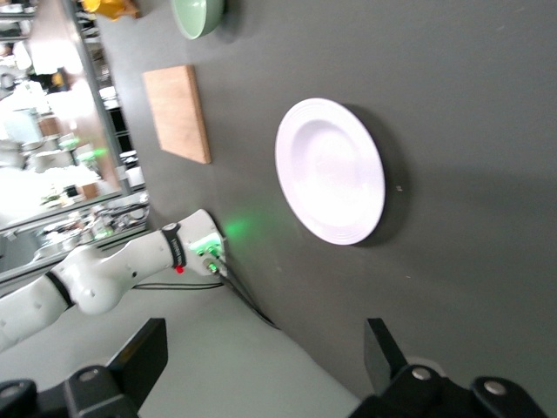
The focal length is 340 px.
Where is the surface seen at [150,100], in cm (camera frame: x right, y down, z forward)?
(-40.1, -33.9, 103.5)

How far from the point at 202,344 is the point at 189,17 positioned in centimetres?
73.3

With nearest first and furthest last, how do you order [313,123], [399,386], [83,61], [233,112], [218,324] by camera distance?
1. [399,386]
2. [313,123]
3. [233,112]
4. [218,324]
5. [83,61]

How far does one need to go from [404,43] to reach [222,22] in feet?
1.29

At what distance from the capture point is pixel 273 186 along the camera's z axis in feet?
2.20

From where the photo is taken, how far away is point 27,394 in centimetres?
9.6

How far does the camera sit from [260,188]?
0.71m

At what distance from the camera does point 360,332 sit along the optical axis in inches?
23.37

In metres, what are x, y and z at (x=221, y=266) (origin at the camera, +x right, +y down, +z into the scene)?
(-0.174, 0.166, 0.989)

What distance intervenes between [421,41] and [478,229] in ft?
0.69

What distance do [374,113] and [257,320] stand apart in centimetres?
65.4

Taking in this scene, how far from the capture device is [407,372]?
105mm

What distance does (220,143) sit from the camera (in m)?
0.79

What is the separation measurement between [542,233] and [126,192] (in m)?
2.04

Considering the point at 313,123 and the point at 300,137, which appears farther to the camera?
the point at 300,137

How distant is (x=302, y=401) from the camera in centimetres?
68.2

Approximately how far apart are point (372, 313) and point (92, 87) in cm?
190.0

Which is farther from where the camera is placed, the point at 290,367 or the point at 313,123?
the point at 290,367

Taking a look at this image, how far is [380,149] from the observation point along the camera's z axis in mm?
438

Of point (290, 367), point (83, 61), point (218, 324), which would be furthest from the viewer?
point (83, 61)

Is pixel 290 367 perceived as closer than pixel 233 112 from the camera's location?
No

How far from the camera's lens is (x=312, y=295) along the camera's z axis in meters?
0.68

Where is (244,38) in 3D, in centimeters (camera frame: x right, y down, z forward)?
(-6.3, -30.1, 58.7)
